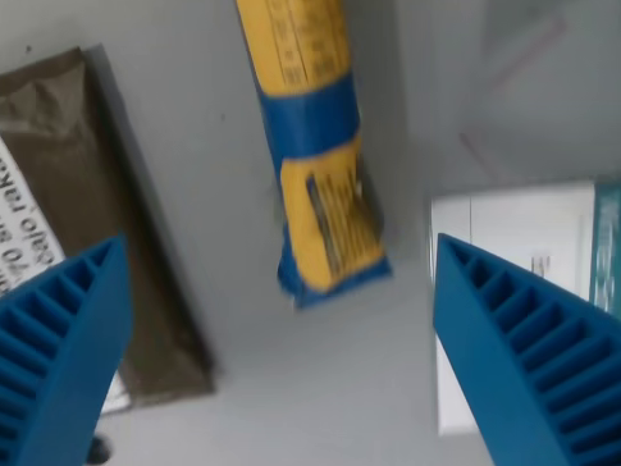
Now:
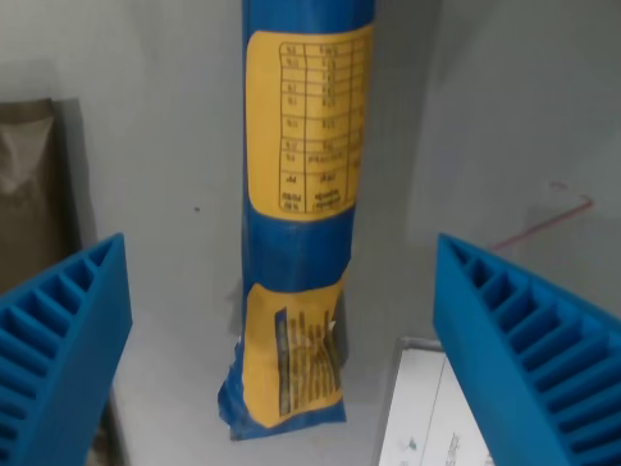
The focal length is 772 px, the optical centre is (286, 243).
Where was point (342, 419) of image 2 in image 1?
[390, 273]
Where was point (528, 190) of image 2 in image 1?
[504, 26]
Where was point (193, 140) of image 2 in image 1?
[204, 55]
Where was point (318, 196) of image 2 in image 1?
[314, 64]
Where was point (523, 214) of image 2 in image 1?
[505, 50]
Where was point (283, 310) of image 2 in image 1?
[311, 175]
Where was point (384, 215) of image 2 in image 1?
[384, 82]
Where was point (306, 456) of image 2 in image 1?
[370, 321]
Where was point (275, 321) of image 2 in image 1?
[307, 189]
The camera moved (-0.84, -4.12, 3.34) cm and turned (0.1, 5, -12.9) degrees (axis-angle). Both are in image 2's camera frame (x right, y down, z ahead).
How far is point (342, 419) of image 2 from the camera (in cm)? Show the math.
Same point in image 1: (390, 273)
Lens distortion: small
Without the rotation = (390, 273) rotated by (-0.1, -5, 12.9) degrees = (313, 289)
Disparity in y = 289 - 419 = -130 px
Pixels from centre = 289 - 243 = 46 px
Depth = (focal length * move down - pixels from centre * move ahead) / disparity = (772 * (-4.12) - 46 * 3.34) / (-130) = (-3180.64 - 153.64) / (-130) = -3334.28 / (-130) = 25.6 cm
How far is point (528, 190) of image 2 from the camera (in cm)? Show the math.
Same point in image 1: (504, 26)
Lens distortion: small
Without the rotation = (504, 26) rotated by (-0.1, -5, 12.9) degrees = (475, 78)
Disparity in y = 78 - 190 = -112 px
Pixels from centre = 78 - 243 = -165 px
Depth = (focal length * move down - pixels from centre * move ahead) / disparity = (772 * (-4.12) - (-165) * 3.34) / (-112) = (-3180.64 - (-551.1)) / (-112) = -2629.54 / (-112) = 23.5 cm
